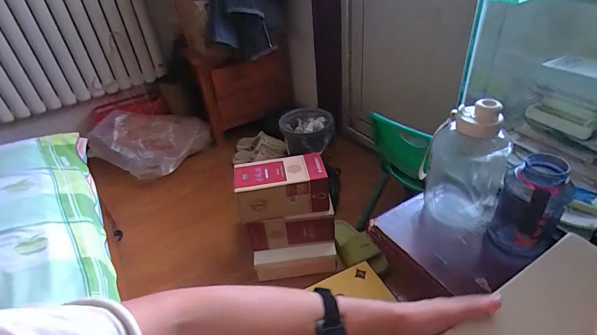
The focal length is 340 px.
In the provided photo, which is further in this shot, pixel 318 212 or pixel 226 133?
pixel 226 133

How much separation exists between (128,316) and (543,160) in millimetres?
584

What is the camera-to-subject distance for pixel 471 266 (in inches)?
24.60

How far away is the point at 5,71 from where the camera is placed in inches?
56.46

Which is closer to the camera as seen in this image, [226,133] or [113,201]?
[113,201]

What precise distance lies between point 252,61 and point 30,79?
3.138ft

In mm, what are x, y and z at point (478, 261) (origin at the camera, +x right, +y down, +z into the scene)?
(325, 171, 619)

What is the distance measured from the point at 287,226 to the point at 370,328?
0.705m

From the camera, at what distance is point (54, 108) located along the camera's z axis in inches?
62.41

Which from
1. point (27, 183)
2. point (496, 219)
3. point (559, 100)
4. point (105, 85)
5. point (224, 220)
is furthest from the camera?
point (105, 85)

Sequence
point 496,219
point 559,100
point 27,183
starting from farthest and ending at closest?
1. point 27,183
2. point 559,100
3. point 496,219

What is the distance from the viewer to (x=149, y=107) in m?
1.759

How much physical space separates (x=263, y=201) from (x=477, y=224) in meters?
0.582

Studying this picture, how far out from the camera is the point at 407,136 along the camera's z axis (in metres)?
0.955

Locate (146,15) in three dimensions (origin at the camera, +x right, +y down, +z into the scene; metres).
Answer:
(-0.672, -0.675, 1.516)

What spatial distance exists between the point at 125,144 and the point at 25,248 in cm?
96.0

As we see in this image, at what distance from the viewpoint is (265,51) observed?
1.489 m

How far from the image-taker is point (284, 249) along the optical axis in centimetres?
115.4

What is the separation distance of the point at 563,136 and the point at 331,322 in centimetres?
63.8

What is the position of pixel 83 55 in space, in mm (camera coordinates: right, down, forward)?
(-945, -494, 1503)

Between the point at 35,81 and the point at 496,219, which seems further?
the point at 35,81

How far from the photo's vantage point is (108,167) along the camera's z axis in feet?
5.111

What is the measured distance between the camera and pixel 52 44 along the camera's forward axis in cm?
141.6
